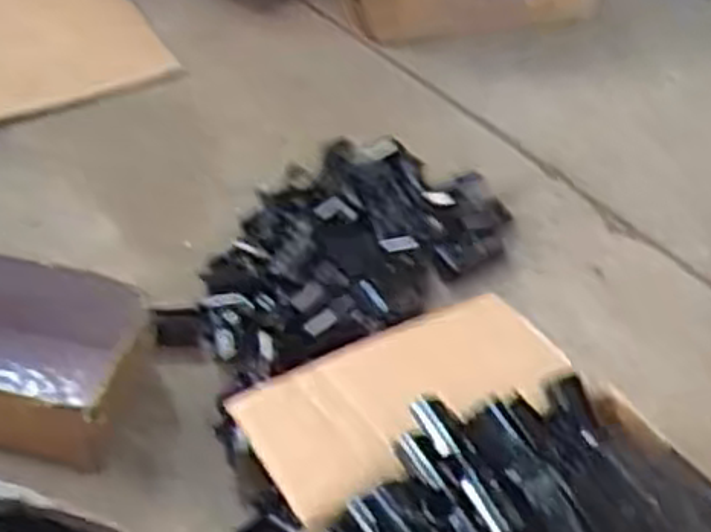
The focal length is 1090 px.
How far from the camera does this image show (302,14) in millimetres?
1493

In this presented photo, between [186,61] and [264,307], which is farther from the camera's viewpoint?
[186,61]

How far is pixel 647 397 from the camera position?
1.069 m

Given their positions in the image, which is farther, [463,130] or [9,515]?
[463,130]

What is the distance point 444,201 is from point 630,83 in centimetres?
30.2

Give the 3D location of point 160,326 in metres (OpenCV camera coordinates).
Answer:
(-0.186, 0.059, 1.050)

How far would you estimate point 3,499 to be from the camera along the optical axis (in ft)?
2.771

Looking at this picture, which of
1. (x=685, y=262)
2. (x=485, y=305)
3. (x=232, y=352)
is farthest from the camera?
(x=685, y=262)

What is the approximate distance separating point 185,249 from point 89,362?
0.573 feet

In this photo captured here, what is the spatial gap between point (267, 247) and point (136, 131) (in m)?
0.317

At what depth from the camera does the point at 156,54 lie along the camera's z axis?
143.2 cm

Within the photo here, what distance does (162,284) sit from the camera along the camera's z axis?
3.699 feet

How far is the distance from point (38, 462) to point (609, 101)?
0.752 m

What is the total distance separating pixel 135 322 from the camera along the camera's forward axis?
1.019 metres

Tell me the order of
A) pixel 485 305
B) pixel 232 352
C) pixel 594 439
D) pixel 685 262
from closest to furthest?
pixel 594 439 → pixel 485 305 → pixel 232 352 → pixel 685 262

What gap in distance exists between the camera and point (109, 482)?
3.140 feet

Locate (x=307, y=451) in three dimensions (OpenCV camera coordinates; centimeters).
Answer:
(-3.6, 14.1, 82.6)

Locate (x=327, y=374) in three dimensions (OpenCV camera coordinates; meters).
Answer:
(-0.023, 0.088, 0.880)

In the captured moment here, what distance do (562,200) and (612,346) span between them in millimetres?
199

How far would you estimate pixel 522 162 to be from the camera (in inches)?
50.44

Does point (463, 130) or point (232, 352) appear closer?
point (232, 352)

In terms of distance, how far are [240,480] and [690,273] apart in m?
0.553

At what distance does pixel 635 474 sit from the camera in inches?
31.06
